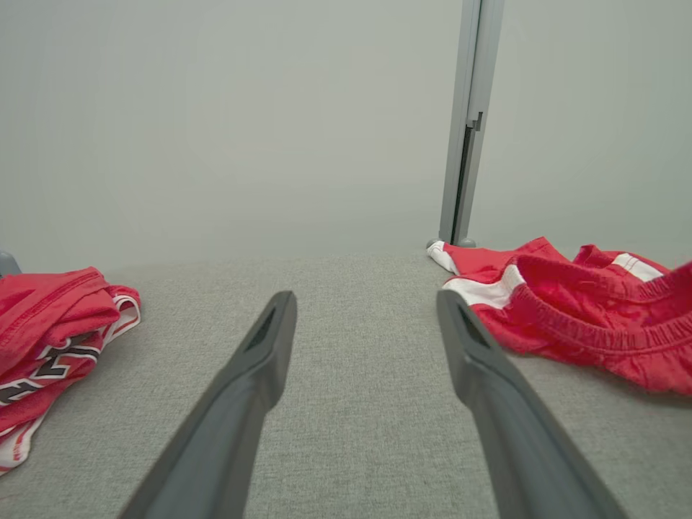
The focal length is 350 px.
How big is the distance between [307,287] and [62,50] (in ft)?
2.02

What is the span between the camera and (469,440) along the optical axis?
20.0 centimetres

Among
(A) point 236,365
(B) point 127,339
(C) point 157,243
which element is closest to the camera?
(A) point 236,365

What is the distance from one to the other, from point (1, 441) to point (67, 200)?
2.170 ft

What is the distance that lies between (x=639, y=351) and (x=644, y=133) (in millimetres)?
688

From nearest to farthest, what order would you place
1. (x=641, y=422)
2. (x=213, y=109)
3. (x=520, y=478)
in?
(x=520, y=478) < (x=641, y=422) < (x=213, y=109)

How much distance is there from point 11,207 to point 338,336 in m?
0.81

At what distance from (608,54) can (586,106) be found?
91 mm

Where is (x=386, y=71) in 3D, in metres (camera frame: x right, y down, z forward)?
(0.073, -0.333, 0.631)

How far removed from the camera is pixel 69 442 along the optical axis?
0.22 metres

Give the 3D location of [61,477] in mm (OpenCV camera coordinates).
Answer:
(-161, 123, 200)

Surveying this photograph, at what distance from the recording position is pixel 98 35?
23.66 inches

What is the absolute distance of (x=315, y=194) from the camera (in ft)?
2.40

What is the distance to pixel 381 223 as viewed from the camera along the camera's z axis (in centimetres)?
76.1

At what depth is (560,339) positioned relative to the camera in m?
0.23

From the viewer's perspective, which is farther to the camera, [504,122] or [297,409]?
[504,122]

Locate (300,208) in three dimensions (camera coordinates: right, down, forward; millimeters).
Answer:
(-92, -105, 744)

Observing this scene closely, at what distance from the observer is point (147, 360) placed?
27.9cm

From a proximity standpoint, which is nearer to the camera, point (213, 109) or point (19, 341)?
point (19, 341)

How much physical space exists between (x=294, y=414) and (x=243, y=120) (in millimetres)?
583

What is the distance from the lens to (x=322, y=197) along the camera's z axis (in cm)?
73.4

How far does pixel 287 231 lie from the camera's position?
0.77m

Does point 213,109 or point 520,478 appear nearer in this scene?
point 520,478
